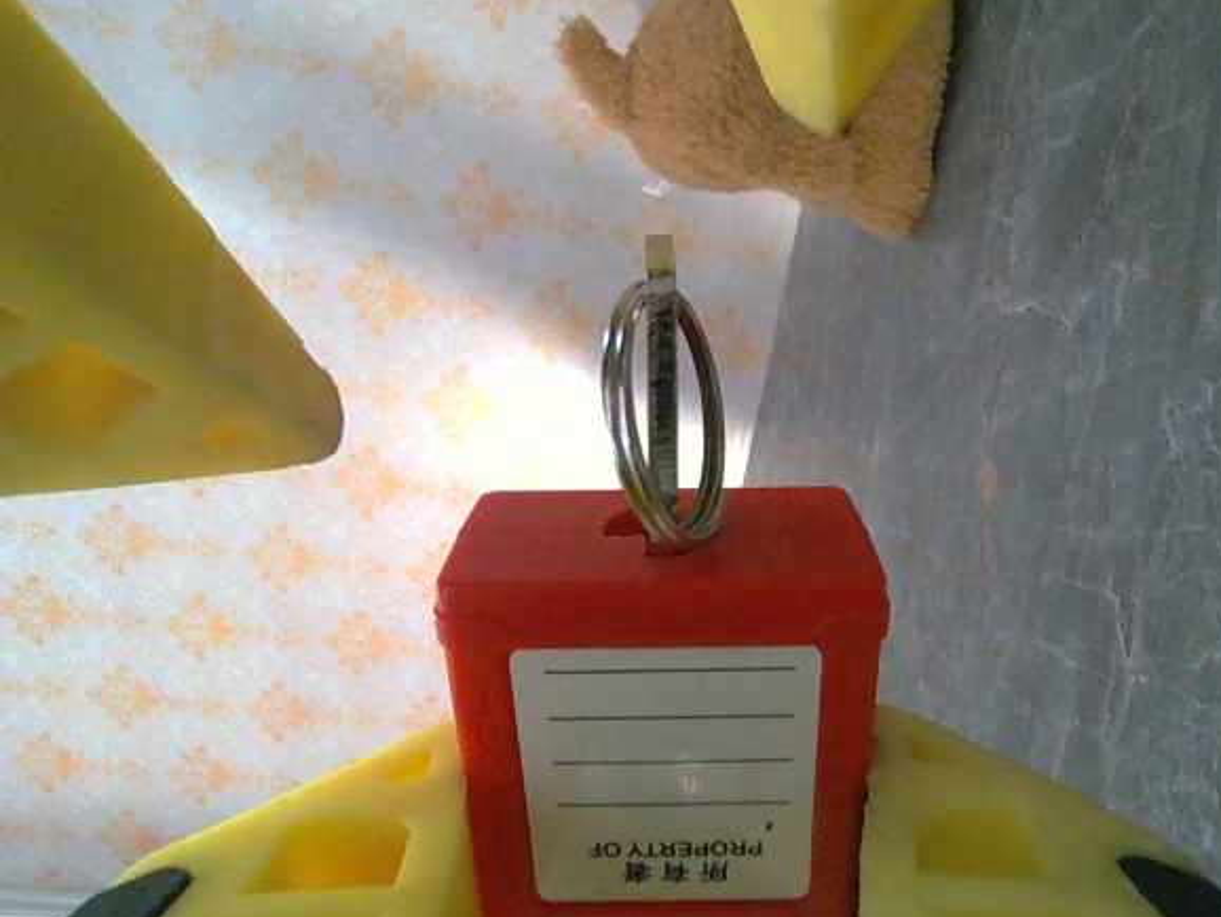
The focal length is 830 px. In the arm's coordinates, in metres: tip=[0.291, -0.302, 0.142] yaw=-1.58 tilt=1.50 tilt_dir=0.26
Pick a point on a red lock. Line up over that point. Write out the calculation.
Red lock: pixel (664, 713)
Spot straight below the gripper: right of the picture
Gap right in the picture ≈ 0.024 m, after correcting for the viewing angle (in raw pixels, the point is left of the landing spot)
Gap up in the picture ≈ -0.009 m
Picture right, in the arm's axes = (cos(yaw), sin(yaw)) = (cos(-1.58), sin(-1.58)) = (-0.009, -1.000)
Picture up, in the arm's axes = (-sin(yaw), cos(yaw)) = (1.000, -0.009)
Move = gap right * picture right + gap up * picture up = 0.024 * (-0.009, -1.000) + (-0.009) * (1.000, -0.009) = (-0.009, -0.024) m
Target = tip + move = (0.291, -0.302) + (-0.009, -0.024) = (0.282, -0.326) m
Distance to move = sqrt((-0.009)^2 + (-0.024)^2) = 0.026 m
Lined up before moving (within 0.02 m)? 0.026 >= 0.02, so no
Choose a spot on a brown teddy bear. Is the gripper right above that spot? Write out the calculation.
Brown teddy bear: pixel (687, 96)
Spot straight below the gripper: right of the picture
Gap right in the picture ≈ -0.026 m
Gap up in the picture ≈ 0.306 m
Picture right, in the arm's axes = (cos(yaw), sin(yaw)) = (cos(-1.58), sin(-1.58)) = (-0.009, -1.000)
Picture up, in the arm's axes = (-sin(yaw), cos(yaw)) = (1.000, -0.009)
Move = gap right * picture right + gap up * picture up = -0.026 * (-0.009, -1.000) + 0.306 * (1.000, -0.009) = (0.306, 0.023) m
Target = tip + move = (0.291, -0.302) + (0.306, 0.023) = (0.597, -0.279) m
Distance to move = sqrt(0.306^2 + 0.023^2) = 0.307 m
Lined up (within 0.02 m)? 0.307 >= 0.02, so no
